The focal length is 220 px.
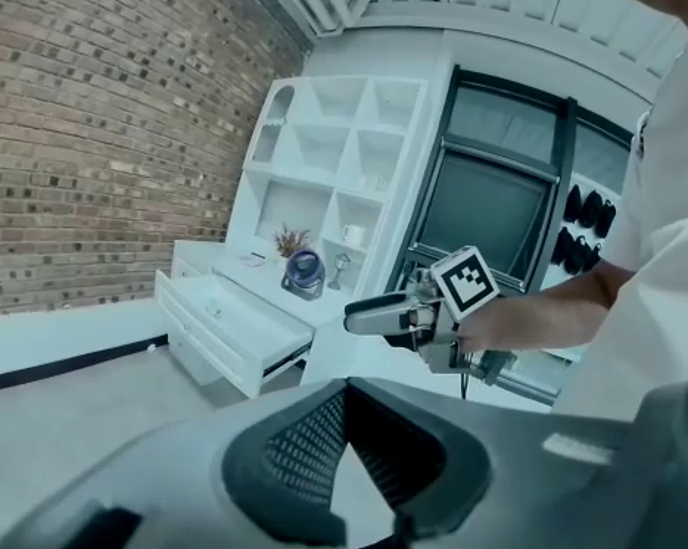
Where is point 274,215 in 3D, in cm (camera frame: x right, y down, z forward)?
(-50.3, -43.2, 154.5)

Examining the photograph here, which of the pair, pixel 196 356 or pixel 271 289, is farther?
pixel 196 356

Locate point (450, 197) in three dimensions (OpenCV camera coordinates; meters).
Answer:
(0.783, -0.564, 1.509)

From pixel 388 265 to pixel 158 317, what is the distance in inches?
60.32

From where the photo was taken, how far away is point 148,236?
99.7 cm

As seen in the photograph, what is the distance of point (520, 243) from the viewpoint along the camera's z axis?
1.385 metres

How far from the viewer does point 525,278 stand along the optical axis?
4.137 feet

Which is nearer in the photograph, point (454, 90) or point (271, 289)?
point (271, 289)

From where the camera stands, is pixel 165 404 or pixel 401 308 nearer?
pixel 401 308

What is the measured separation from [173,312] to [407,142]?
3.912ft

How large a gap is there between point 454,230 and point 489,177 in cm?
47.7

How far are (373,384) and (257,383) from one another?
0.529 metres

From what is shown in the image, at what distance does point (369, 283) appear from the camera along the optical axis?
1.098m

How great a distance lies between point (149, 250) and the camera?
3.387 feet

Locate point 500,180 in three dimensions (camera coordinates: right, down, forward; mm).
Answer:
(1135, -682, 1360)

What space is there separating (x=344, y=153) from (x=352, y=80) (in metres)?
0.481

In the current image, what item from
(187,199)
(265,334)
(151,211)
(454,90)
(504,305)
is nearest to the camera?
(504,305)

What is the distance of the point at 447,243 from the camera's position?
157.1 cm

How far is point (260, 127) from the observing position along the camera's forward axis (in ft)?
3.988

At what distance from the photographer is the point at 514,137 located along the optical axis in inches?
50.21

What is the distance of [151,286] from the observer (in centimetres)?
110.5

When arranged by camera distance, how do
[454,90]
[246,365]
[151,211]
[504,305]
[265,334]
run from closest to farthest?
[504,305]
[246,365]
[265,334]
[151,211]
[454,90]

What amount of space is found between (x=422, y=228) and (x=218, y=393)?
1716 millimetres
